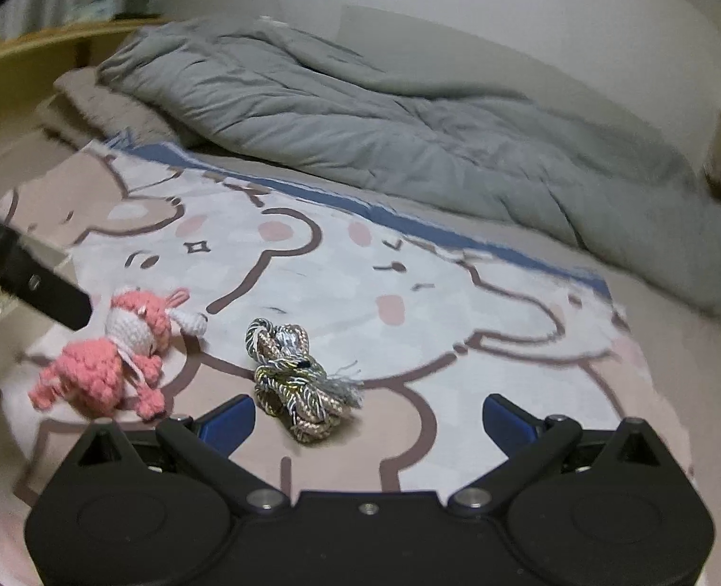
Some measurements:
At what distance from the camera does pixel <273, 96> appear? 0.615 metres
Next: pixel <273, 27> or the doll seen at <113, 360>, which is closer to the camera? the doll seen at <113, 360>
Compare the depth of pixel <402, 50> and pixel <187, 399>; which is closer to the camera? pixel <187, 399>
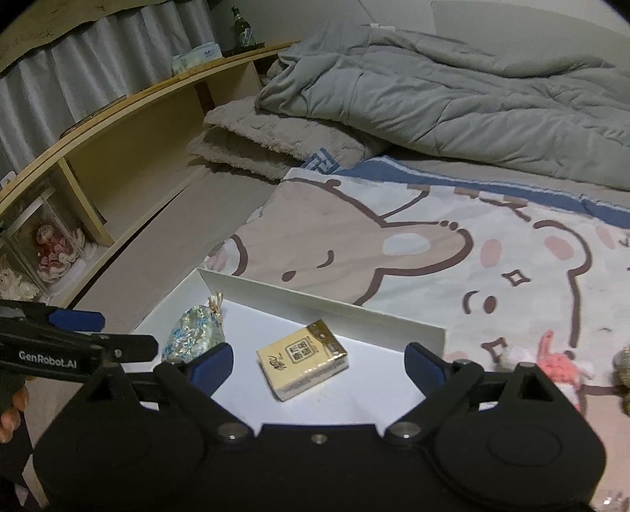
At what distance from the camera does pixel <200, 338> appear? 0.300 metres
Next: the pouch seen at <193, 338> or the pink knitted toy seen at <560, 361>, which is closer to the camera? the pink knitted toy
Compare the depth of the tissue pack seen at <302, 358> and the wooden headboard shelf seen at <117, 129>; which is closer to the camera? the tissue pack
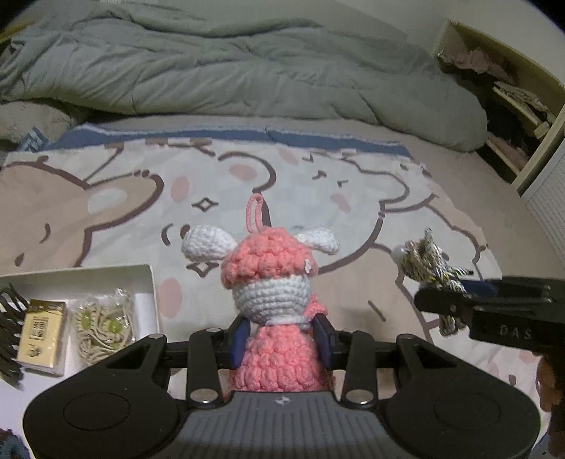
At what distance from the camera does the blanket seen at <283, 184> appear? 0.414 metres
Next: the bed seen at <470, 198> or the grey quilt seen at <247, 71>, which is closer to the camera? the grey quilt
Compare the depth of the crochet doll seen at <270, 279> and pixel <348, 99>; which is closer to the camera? the crochet doll seen at <270, 279>
